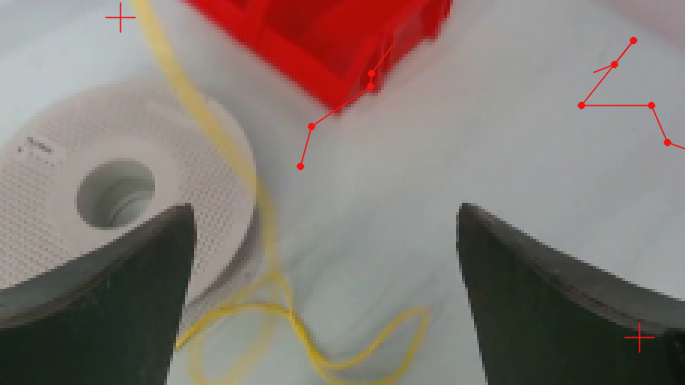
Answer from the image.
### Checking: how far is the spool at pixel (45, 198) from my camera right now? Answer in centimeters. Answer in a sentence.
From where the picture was taken, the spool at pixel (45, 198) is about 35.7 centimetres away.

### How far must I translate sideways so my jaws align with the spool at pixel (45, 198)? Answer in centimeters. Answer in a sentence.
The arm's lateral step to align the jaws with the spool at pixel (45, 198) is 19.8 centimetres left.

